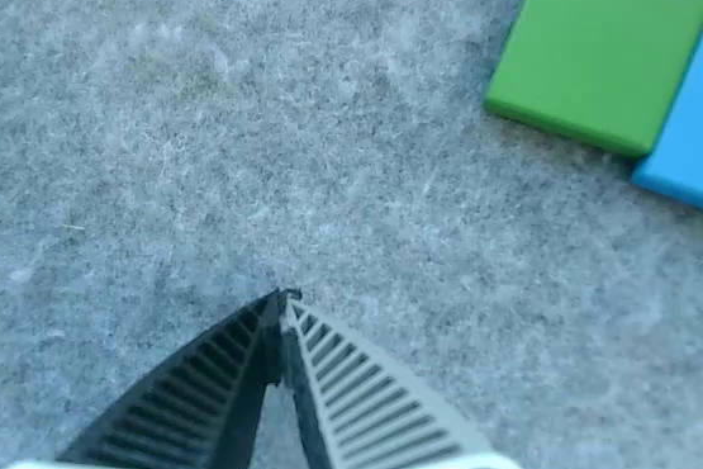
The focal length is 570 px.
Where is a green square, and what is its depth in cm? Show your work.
Location: (595, 52)
Edge pixels: (515, 23), (682, 79)
Apparent size = √((682 - 515)² + (79 - 23)²) = 176 px
Actual size ≈ 3.5 cm
Depth = focal length × actual size / apparent size = 570 × 3.5 / 176 = 11.3 cm
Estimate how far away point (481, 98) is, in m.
0.13
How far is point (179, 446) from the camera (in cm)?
8.5
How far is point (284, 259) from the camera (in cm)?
13.4
